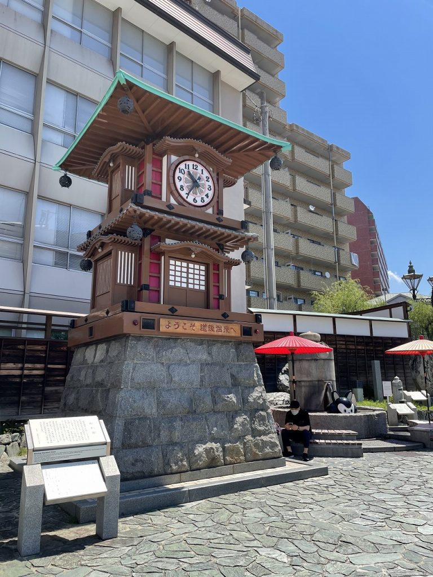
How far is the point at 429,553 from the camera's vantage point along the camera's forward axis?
521cm

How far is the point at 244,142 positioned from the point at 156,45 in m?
13.5

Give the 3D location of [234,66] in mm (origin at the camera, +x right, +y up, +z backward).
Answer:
(1013, 12292, -22672)

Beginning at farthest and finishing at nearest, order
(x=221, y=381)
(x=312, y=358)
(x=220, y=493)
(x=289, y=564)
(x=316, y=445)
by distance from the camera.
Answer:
(x=312, y=358) > (x=316, y=445) > (x=221, y=381) > (x=220, y=493) > (x=289, y=564)

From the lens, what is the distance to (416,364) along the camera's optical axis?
24.6 meters

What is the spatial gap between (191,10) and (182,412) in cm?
2064

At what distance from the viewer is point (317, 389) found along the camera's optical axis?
14648 mm

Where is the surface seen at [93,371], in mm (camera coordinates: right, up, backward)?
(-2847, -1931, -9523)

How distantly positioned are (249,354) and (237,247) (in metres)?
2.81

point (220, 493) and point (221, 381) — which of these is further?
point (221, 381)

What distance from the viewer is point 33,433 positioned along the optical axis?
233 inches

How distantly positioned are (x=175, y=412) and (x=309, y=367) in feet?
25.2

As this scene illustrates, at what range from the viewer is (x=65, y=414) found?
1029 cm

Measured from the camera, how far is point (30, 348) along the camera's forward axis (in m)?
13.1

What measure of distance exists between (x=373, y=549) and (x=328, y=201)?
40830 millimetres

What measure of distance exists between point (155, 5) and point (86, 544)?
2114 cm

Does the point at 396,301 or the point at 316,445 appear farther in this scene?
the point at 396,301

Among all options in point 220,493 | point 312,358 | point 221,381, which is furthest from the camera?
point 312,358

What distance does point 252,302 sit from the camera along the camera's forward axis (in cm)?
3391

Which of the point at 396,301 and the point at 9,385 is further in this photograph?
the point at 396,301

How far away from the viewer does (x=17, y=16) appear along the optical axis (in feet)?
52.5

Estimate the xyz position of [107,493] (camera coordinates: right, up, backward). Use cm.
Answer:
(-151, -285, -570)

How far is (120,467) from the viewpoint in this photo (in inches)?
295
